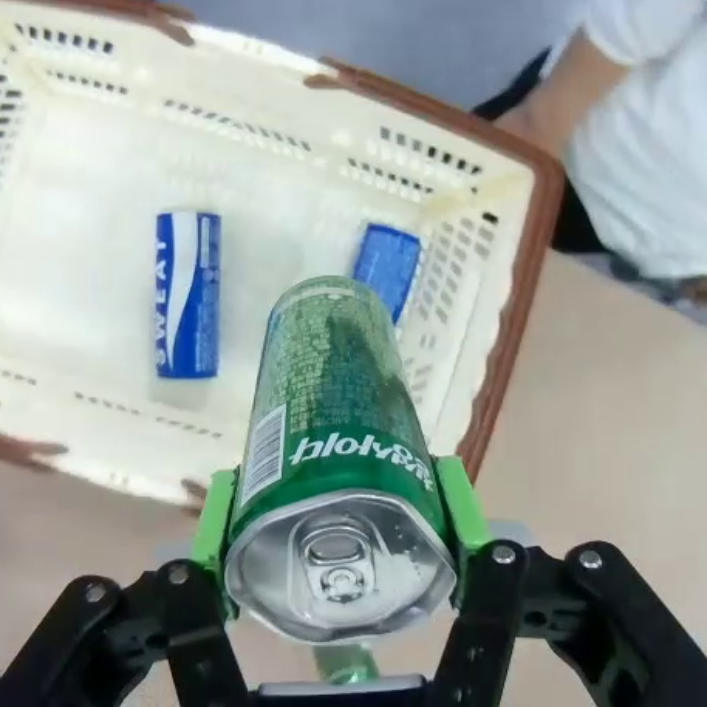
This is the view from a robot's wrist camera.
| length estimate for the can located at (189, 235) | 13 cm |
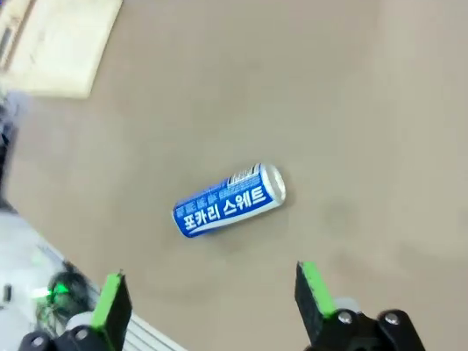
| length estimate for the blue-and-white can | 14 cm |
